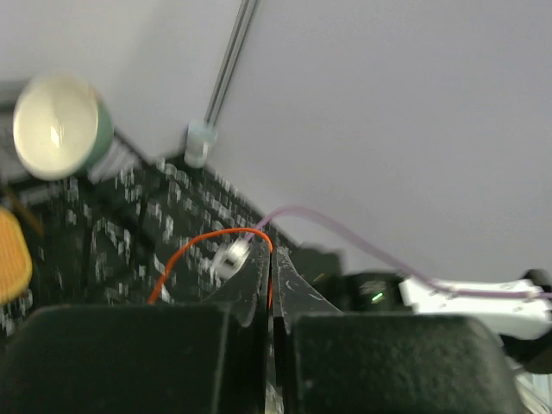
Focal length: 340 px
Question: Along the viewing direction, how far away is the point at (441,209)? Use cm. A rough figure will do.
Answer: 76 cm

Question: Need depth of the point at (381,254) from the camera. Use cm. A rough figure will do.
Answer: 89 cm

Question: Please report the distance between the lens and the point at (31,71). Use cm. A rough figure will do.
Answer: 55 cm

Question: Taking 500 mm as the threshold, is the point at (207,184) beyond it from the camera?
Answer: Yep

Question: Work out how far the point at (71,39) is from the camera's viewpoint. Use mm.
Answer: 567 mm

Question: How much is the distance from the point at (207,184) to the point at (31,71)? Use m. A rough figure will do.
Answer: 0.50 m

